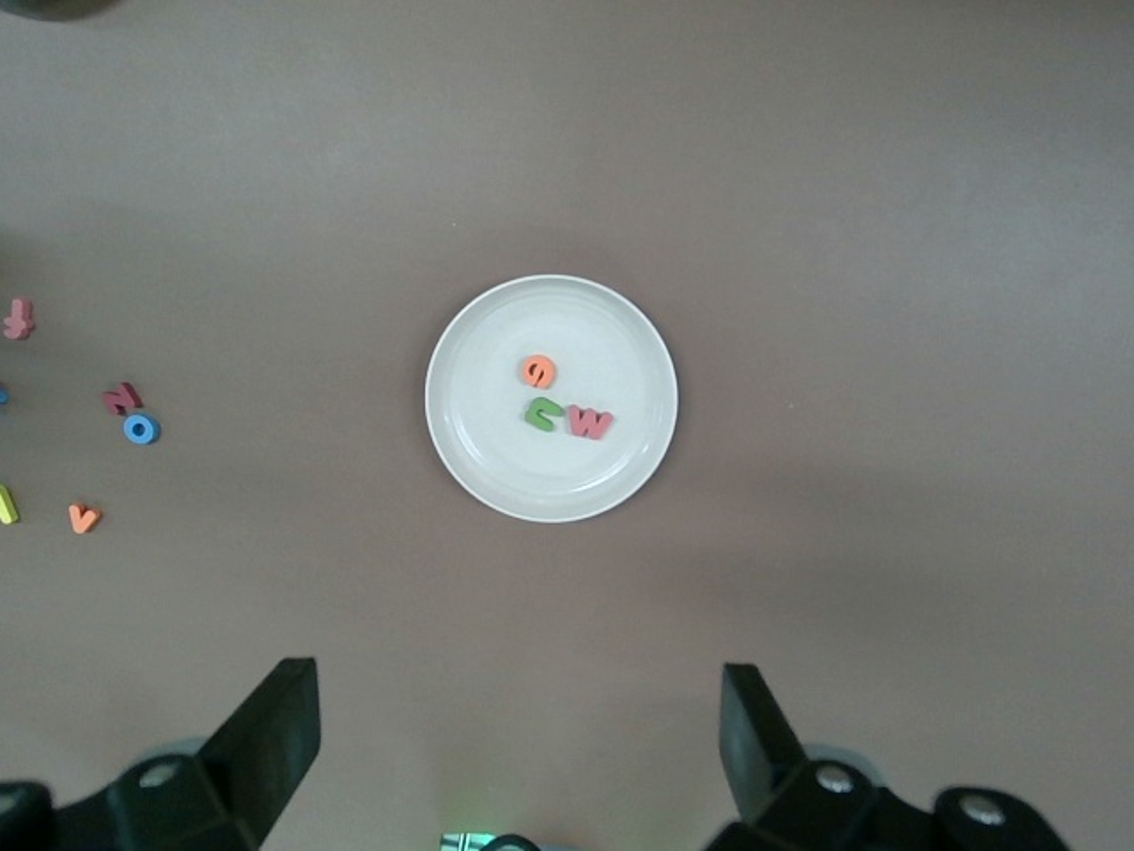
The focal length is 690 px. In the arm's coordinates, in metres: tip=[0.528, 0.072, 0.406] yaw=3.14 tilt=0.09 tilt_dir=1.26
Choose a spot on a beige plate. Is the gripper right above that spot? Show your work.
Beige plate: at (477, 470)
Going straight down, the gripper lands at: (566, 402)
Error right in the image ≈ -0.074 m
Error up in the image ≈ -0.055 m
Image right, in the arm's axes = (cos(yaw), sin(yaw)) = (cos(3.14), sin(3.14)) = (-1.000, 0.002)
Image up, in the arm's axes = (-sin(yaw), cos(yaw)) = (-0.002, -1.000)
Move = error right × image right + error up × image up = -0.074 × (-1.000, 0.002) + (-0.055) × (-0.002, -1.000) = (0.074, 0.055) m
Goal = tip + move = (0.528, 0.072) + (0.074, 0.055) = (0.602, 0.127) m
Length of the move = √(0.074² + 0.055²) = 0.092 m
Lined up (within 0.02 m)? 0.092 ≥ 0.02, so no
